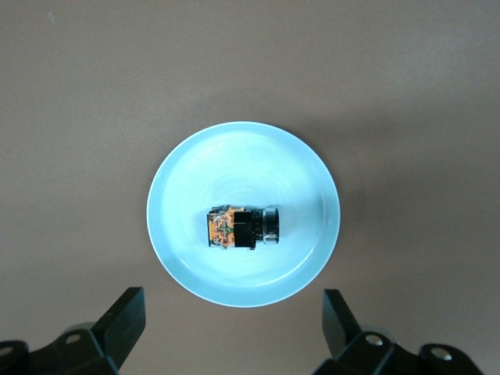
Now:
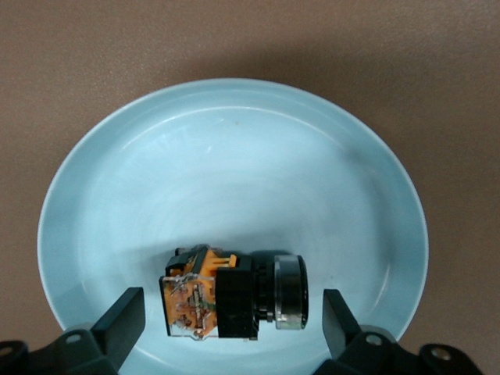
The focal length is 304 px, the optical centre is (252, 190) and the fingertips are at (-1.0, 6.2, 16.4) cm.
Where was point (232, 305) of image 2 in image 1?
[242, 228]
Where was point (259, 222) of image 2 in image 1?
[256, 192]
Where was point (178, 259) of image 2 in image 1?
[214, 208]
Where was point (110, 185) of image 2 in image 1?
[182, 173]
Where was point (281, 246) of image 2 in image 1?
[267, 205]
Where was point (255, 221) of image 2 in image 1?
[253, 191]
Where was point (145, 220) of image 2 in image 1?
[198, 190]
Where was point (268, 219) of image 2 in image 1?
[260, 190]
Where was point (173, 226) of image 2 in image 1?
[212, 194]
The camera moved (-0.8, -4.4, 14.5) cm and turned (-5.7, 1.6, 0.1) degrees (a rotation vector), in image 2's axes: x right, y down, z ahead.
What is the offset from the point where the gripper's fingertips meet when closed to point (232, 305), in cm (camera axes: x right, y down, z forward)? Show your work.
Match in image 1: (242, 228)
Lens distortion: small
Without the rotation = (242, 228) rotated by (5.7, -1.6, -0.1) degrees = (234, 198)
Shift in y = 198 - 305 = -107 px
Pixels from centre = 198 - 190 = 8 px
Depth = (focal length × move down - pixels from centre × move ahead) / shift = (304 × (-4.4) - 8 × 14.5) / (-107) = (-1337.6 - 116) / (-107) = -1453.6 / (-107) = 13.6 cm
Right of the camera = (x - centre x) × depth / focal length = (232 - 252) × 13.6 / 304 = -0.9 cm
Down from the camera = (y - centre y) × depth / focal length = (305 - 190) × 13.6 / 304 = 5.1 cm
From the fingertips = (right, down, depth) - fingertips = (-0.9, 5.1, 13.6) - (-1.0, 6.2, 16.4) = (0.1, -1.1, -2.8) cm
Is that point where the fingertips would close? maybe
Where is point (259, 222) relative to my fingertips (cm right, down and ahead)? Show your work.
Match in image 1: (256, 192)
Lens distortion: small
Without the rotation = (256, 192) rotated by (5.7, -1.6, -0.1) degrees = (247, 162)
Shift in y = 162 - 222 = -60 px
Pixels from centre = 162 - 190 = -28 px
Depth = (focal length × move down - pixels from centre × move ahead) / shift = (304 × (-4.4) - (-28) × 14.5) / (-60) = (-1337.6 - (-406)) / (-60) = -931.6 / (-60) = 15.5 cm
Right of the camera = (x - centre x) × depth / focal length = (259 - 252) × 15.5 / 304 = 0.4 cm
Down from the camera = (y - centre y) × depth / focal length = (222 - 190) × 15.5 / 304 = 1.6 cm
From the fingertips = (right, down, depth) - fingertips = (0.4, 1.6, 15.5) - (-1.0, 6.2, 16.4) = (1.4, -4.6, -0.9) cm
Is that point where the fingertips would close? no
